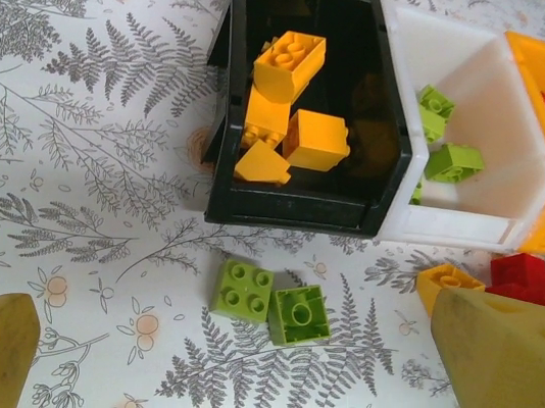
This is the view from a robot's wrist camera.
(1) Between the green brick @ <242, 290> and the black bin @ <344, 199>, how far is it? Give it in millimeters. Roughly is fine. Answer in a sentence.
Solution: From the black bin @ <344, 199> to the green brick @ <242, 290> it is 88mm.
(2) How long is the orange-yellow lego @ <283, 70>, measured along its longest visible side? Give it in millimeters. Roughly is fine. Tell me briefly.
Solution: Taking its longest dimension, the orange-yellow lego @ <283, 70> measures about 56mm.
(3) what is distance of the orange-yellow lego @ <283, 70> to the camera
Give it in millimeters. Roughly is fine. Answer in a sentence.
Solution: The distance from the camera to the orange-yellow lego @ <283, 70> is 264mm.
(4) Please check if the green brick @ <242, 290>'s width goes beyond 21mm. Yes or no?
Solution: Yes
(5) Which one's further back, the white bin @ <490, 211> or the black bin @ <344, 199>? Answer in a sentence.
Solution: For the white bin @ <490, 211> versus the black bin @ <344, 199>, the deeper object is the white bin.
